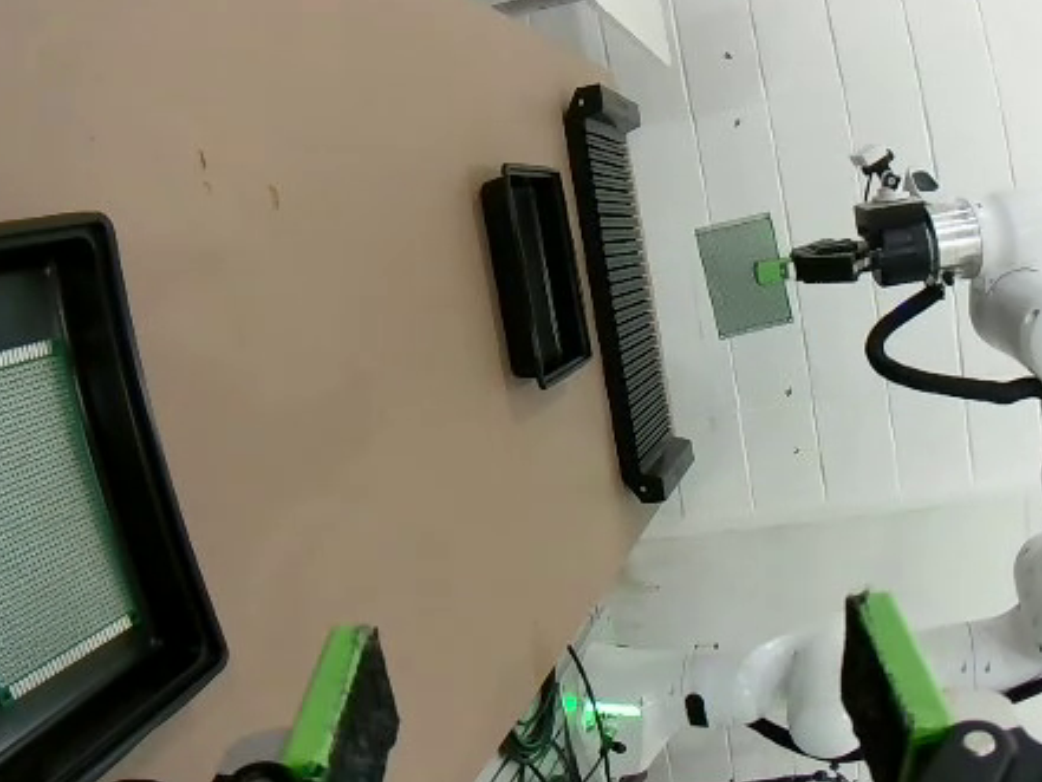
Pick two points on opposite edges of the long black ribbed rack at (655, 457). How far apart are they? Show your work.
True size ≈ 47.4 cm
Edges: (595, 85), (661, 500)
Apparent size = √((661 - 595)² + (500 - 85)²) = 420 px
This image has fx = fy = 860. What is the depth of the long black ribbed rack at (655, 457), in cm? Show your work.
Distance from the camera = focal length × true size / apparent size = 860 × 47.4 / 420 = 97.1 cm
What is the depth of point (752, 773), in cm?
227.6
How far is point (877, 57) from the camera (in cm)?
191.5
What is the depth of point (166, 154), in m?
0.345
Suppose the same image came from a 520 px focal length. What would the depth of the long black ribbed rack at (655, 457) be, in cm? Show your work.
Distance from the camera = focal length × true size / apparent size = 520 × 47.4 / 420 = 58.7 cm
